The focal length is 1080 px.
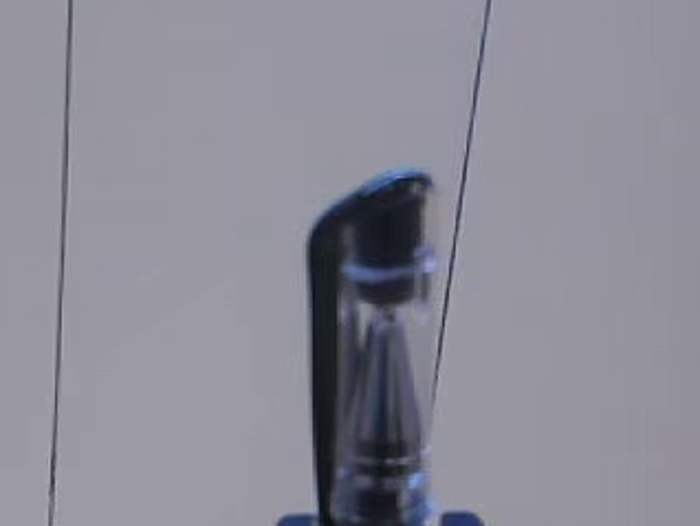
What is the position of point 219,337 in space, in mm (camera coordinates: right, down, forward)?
(-132, 76, 1091)

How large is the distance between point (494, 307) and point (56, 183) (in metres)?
0.455

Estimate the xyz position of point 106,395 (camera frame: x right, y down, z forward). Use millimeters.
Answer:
(-258, 140, 1149)

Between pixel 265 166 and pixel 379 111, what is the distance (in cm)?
12.5

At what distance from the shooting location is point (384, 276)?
0.336 ft

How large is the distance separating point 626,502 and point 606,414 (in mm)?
92

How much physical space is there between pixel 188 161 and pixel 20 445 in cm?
39.5

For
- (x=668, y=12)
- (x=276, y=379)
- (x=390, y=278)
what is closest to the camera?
(x=390, y=278)

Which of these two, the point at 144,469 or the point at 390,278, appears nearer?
the point at 390,278

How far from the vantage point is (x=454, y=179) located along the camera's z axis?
3.199ft

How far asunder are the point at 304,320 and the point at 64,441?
32.4cm

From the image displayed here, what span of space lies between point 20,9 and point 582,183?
553 mm

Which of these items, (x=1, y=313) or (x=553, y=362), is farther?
(x=1, y=313)

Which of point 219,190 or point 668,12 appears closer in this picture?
point 668,12

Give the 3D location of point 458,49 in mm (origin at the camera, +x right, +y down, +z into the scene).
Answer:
(94, -184, 940)

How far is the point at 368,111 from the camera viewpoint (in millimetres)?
979

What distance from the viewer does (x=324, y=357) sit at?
0.357 feet

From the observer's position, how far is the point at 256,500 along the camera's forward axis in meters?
1.130

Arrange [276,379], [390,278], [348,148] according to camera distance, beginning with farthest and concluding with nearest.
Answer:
[276,379] → [348,148] → [390,278]

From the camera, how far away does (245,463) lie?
112.2 cm

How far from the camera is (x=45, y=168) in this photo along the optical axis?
3.596 ft

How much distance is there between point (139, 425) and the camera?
3.763 ft

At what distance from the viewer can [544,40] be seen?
3.025 ft
